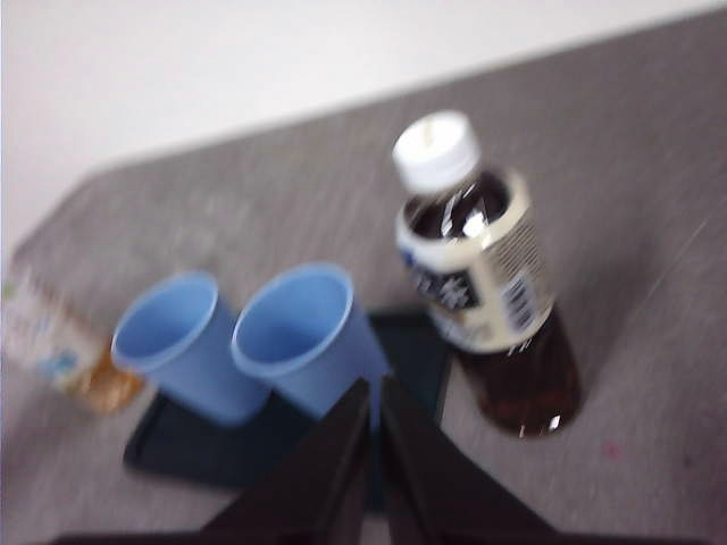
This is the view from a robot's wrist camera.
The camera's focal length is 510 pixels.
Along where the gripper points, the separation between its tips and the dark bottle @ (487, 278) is 7.9cm.
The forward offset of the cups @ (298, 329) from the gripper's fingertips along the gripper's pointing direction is 21.6cm.
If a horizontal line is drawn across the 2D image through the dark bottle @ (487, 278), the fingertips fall below it.
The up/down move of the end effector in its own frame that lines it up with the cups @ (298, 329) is 9.6cm down.
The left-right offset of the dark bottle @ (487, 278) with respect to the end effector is 4.4cm right.
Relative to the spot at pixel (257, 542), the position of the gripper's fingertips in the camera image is higher.
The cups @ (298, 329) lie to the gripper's left.
